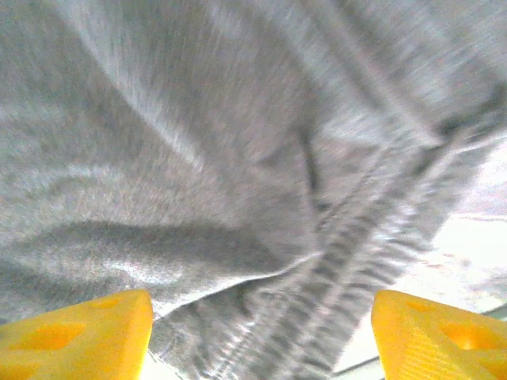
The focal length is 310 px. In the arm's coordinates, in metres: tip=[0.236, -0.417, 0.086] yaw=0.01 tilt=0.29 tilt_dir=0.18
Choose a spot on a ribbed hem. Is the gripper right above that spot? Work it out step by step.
Ribbed hem: pixel (372, 229)
Where the gripper would land: (222, 208)
Gap right in the image: about 0.090 m
Gap up in the image: about -0.026 m
Image right, in the arm's axes = (cos(yaw), sin(yaw)) = (cos(0.01), sin(0.01)) = (1.000, 0.010)
Image up, in the arm's axes = (-sin(yaw), cos(yaw)) = (-0.010, 1.000)
Move = gap right * image right + gap up * image up = 0.090 * (1.000, 0.010) + (-0.026) * (-0.010, 1.000) = (0.090, -0.025) m
Goal = tip + move = (0.236, -0.417) + (0.090, -0.025) = (0.326, -0.442) m
Distance to move = sqrt(0.090^2 + (-0.025)^2) = 0.093 m
Lined up (within 0.02 m)? 0.093 >= 0.02, so no
